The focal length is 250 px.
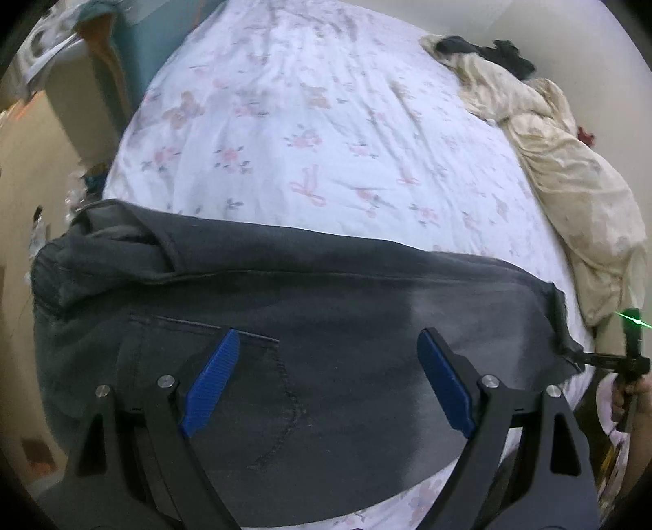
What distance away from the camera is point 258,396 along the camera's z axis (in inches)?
7.86

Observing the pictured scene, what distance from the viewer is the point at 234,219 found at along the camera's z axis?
257 mm

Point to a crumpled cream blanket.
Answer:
(570, 163)

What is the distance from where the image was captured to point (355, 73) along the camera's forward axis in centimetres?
43.3

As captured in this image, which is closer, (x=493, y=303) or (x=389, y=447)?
(x=389, y=447)

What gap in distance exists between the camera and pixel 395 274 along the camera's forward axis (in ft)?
0.917

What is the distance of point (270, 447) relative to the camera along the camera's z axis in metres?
0.182

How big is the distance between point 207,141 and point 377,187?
243 mm

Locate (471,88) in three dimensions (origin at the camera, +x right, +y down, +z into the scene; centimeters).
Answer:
(50.8, -61.1, 61.8)

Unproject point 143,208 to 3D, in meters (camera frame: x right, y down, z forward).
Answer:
(-0.154, -0.045, 0.166)

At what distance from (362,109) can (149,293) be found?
1.399ft

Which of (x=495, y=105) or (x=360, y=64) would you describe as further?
(x=495, y=105)

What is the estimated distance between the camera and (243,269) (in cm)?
20.5

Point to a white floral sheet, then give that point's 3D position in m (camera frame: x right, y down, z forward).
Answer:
(326, 122), at (-0.002, -0.217, 0.349)

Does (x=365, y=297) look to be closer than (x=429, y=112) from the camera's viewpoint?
Yes

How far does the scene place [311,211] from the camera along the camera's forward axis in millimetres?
293

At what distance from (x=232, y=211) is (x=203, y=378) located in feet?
0.712

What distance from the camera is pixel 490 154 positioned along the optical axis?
0.497m

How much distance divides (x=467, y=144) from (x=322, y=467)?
0.639 m
